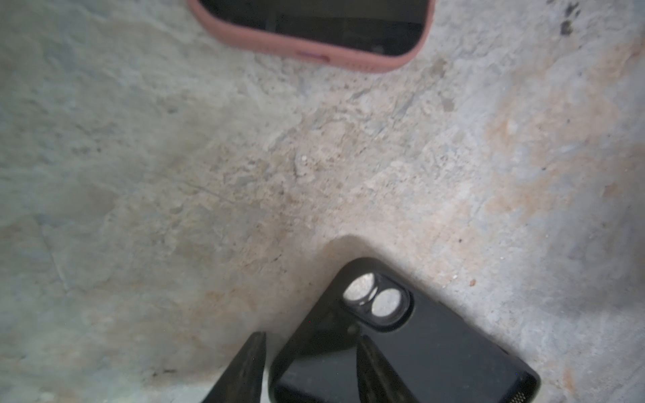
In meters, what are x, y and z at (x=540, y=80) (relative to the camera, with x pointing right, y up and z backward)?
(0.096, 0.053, -0.095)

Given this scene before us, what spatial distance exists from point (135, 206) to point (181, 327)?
0.046 meters

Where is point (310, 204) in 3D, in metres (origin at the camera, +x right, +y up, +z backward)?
(0.000, 0.004, -0.087)

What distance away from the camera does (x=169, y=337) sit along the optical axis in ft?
0.288

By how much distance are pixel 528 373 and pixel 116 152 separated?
0.745 feet

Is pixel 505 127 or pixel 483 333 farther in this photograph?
pixel 483 333

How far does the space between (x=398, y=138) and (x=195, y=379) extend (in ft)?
0.406

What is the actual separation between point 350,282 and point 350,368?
0.152 feet

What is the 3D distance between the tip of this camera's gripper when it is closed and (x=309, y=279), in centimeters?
2.5

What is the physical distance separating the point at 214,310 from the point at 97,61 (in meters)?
0.084

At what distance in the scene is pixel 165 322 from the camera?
0.086 metres

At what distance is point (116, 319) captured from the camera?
0.082 metres

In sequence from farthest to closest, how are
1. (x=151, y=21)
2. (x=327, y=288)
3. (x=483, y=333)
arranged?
(x=483, y=333), (x=327, y=288), (x=151, y=21)

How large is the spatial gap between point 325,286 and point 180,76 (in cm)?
8.7

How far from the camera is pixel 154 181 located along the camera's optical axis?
0.075m

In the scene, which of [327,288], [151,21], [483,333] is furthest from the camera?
[483,333]

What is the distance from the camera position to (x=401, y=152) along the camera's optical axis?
9.0cm

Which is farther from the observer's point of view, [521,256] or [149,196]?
[521,256]

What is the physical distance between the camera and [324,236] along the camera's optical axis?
0.091 metres

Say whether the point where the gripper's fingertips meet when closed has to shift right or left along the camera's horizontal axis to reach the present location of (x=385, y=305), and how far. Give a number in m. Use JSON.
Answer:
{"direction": "right", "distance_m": 0.035}

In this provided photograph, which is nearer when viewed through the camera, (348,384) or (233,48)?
(233,48)

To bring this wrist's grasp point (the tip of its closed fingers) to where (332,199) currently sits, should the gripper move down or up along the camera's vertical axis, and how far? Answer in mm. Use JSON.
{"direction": "up", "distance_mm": 56}

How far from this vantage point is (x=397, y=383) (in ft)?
0.215

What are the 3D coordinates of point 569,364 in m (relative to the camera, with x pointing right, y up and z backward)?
(0.168, -0.090, -0.146)

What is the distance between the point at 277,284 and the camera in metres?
0.092

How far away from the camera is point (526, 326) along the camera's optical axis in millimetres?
129

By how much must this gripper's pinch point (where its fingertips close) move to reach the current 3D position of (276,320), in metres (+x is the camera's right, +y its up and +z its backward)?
(-0.014, 0.009, -0.002)
